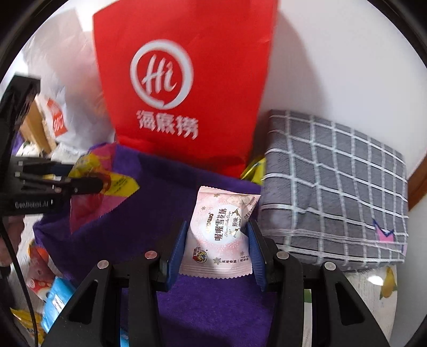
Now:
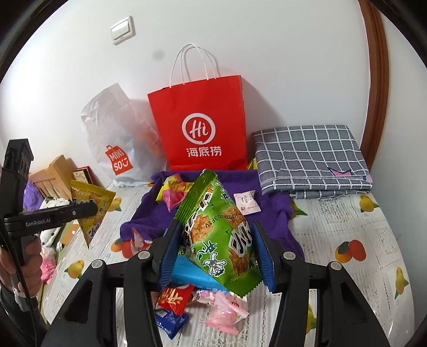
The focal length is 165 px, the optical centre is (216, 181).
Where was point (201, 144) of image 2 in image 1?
[161, 109]
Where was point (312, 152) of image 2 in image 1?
[358, 182]
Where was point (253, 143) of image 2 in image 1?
[267, 130]
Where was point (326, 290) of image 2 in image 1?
on the gripper
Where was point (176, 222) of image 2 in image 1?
on the gripper
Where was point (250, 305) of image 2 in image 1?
out of view
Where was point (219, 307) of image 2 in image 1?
out of view
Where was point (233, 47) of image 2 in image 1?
out of view
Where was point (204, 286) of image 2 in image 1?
out of view
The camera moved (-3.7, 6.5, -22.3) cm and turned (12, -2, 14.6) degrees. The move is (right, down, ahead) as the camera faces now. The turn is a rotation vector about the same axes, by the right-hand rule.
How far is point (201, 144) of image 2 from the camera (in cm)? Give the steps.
Same point in image 1: (161, 109)
Lens distortion: too large to triangulate
Estimated depth ≈ 41.9 cm
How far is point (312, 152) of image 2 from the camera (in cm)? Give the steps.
Same point in image 1: (358, 182)
Lens distortion: too large to triangulate
Estimated depth ≈ 41.0 cm
